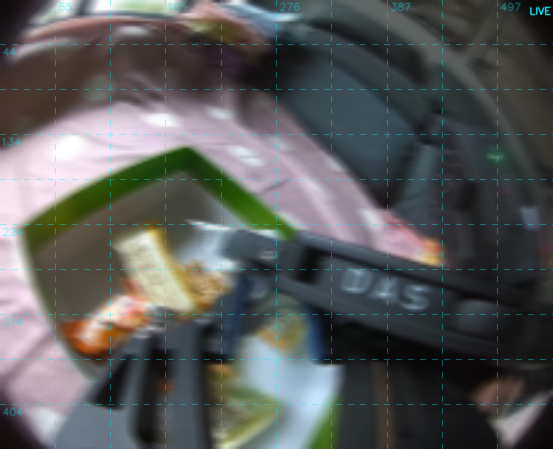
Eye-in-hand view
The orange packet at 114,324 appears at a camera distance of 2.9 in.
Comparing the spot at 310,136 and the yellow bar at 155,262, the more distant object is the spot at 310,136.
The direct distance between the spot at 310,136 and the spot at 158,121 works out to 16.4 in.
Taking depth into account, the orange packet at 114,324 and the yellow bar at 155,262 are 2.9 in apart.
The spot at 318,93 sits 23.3 in from the camera.
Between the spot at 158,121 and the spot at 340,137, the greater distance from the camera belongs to the spot at 340,137.
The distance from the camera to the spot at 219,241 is 4.5 in.
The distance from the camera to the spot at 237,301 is 3.3 in.
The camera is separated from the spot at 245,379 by 5.9 in.
